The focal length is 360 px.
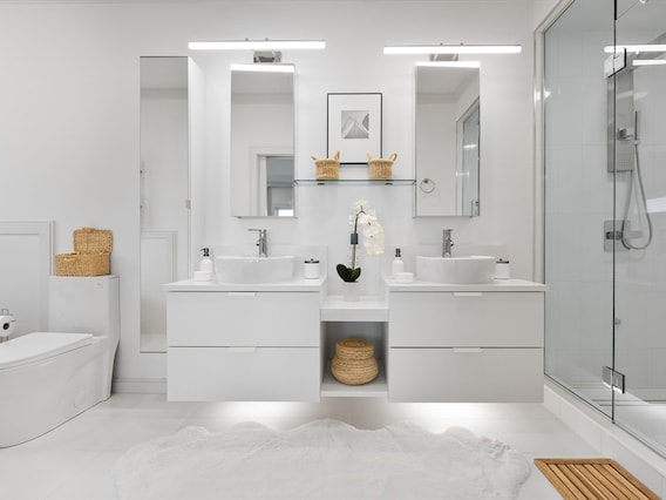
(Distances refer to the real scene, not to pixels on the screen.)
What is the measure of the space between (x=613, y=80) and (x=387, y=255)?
58.7 inches

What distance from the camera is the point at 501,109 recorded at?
2.30 m

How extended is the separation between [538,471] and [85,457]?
2080 millimetres

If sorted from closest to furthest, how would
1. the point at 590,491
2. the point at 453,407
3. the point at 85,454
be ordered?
the point at 590,491 < the point at 85,454 < the point at 453,407

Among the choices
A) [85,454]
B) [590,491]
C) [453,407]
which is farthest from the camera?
[453,407]

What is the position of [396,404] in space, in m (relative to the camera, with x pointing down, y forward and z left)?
(0.94, 2.20, -0.39)

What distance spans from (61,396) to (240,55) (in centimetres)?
226

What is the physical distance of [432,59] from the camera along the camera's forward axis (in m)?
2.24

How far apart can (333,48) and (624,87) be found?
1.63 m

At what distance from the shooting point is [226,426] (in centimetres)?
199

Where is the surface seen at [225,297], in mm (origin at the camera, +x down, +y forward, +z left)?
(239, 1841, 536)

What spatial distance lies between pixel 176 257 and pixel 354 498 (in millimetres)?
1712

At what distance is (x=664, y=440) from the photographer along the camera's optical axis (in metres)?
1.47

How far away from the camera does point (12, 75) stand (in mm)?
2445

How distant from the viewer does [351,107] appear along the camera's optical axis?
231 cm

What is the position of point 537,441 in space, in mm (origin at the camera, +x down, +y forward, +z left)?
(968, 1789, -1035)

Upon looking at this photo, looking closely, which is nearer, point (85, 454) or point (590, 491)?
point (590, 491)

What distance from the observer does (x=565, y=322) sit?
82.6 inches

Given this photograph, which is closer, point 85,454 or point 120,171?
point 85,454

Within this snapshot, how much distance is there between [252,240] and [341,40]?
1.41 metres

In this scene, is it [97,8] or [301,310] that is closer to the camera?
[301,310]

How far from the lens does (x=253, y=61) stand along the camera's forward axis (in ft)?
7.63

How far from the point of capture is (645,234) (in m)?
1.67
